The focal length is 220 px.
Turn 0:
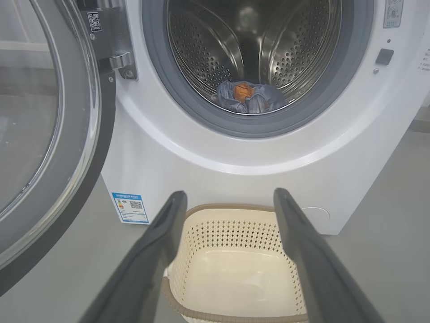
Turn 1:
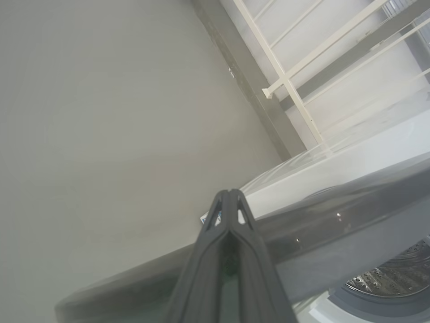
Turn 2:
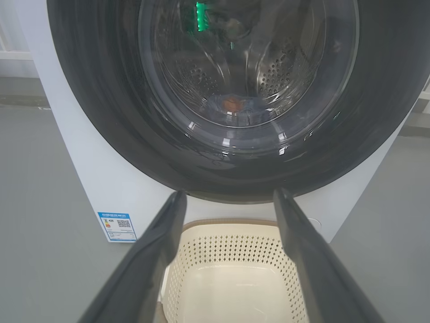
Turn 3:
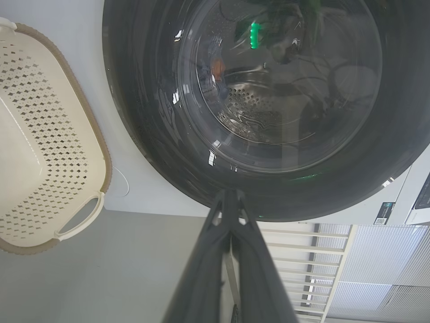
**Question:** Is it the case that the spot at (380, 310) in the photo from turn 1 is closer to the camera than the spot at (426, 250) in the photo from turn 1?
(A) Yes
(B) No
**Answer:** B

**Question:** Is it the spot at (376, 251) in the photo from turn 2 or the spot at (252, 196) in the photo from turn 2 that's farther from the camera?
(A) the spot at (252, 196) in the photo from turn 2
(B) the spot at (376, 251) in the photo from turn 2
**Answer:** B

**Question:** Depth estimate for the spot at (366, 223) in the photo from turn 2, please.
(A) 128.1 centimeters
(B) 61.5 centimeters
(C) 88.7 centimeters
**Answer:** B

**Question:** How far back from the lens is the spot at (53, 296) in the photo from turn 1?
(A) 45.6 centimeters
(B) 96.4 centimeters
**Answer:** A

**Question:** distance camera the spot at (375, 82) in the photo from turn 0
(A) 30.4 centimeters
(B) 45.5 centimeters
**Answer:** A

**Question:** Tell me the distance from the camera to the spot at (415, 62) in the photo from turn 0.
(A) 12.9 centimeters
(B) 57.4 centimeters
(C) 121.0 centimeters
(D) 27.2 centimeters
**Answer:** D

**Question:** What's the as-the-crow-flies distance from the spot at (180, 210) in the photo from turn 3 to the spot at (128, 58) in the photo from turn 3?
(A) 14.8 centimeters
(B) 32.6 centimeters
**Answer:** B

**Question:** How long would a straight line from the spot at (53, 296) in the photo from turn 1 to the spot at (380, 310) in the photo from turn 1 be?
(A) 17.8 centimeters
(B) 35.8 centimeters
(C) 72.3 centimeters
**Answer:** C

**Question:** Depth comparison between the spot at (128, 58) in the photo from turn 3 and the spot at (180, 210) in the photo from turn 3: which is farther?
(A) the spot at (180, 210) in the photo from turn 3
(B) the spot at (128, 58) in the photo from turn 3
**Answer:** A

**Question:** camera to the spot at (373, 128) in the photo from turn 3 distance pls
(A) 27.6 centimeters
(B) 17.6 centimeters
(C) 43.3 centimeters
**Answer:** A

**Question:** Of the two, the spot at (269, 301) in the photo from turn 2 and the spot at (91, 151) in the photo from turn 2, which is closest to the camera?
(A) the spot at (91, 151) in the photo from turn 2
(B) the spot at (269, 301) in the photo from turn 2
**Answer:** A

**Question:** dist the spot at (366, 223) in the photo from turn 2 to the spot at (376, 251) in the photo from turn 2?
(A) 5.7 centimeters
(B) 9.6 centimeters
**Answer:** B

